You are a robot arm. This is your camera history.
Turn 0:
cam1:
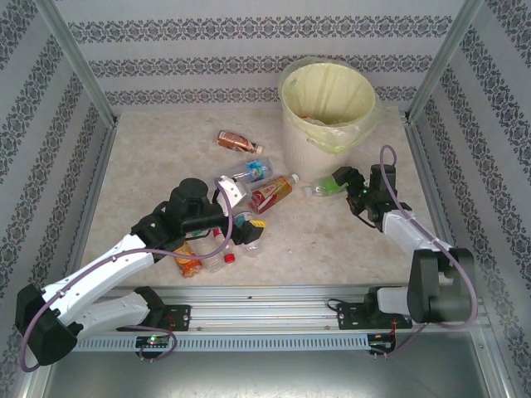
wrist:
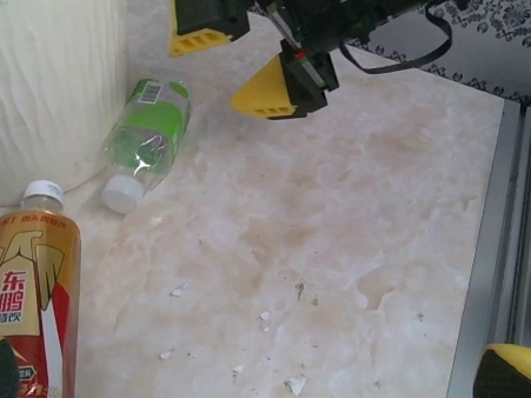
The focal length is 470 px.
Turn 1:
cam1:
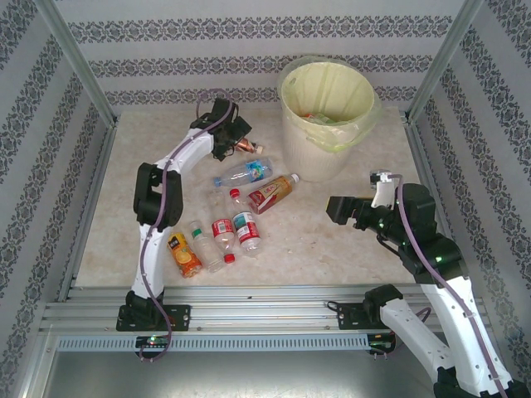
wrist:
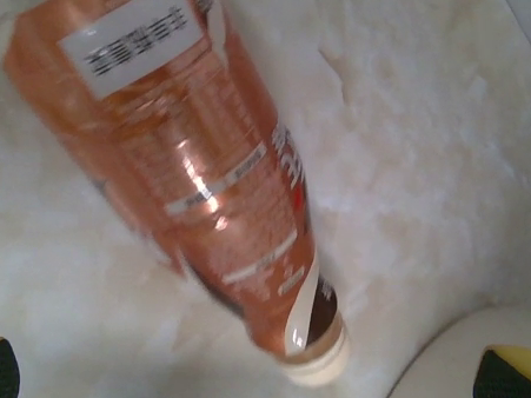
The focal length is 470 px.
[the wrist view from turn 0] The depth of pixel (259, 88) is 410 mm.
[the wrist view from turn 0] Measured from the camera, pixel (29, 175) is 380 mm away.
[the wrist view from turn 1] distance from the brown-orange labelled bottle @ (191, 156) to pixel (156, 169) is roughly 9 mm
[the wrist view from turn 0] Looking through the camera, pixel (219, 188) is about 445 mm away.
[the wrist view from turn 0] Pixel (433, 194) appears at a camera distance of 474 mm.
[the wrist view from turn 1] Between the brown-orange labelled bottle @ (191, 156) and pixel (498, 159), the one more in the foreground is the brown-orange labelled bottle @ (191, 156).
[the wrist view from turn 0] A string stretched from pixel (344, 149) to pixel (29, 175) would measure 310 mm.
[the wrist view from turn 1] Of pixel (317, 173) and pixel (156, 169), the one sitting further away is pixel (317, 173).
